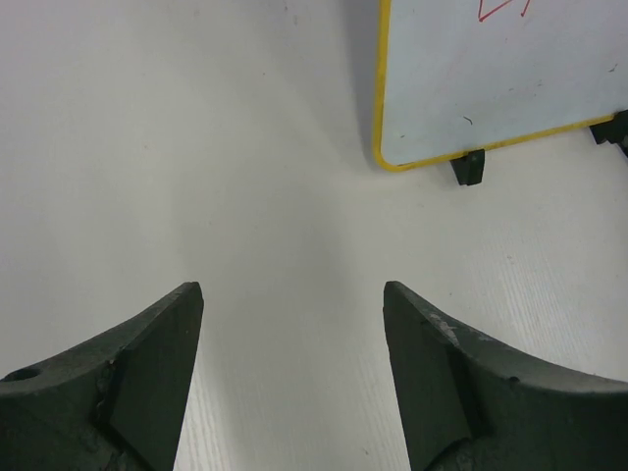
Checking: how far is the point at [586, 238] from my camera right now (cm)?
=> ~38.9 cm.
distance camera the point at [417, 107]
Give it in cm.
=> ~31.2 cm.
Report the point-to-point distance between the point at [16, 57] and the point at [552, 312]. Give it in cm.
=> ~49.7 cm.
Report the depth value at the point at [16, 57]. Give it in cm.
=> ~33.6 cm.
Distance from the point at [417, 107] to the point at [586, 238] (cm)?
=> ~21.0 cm.
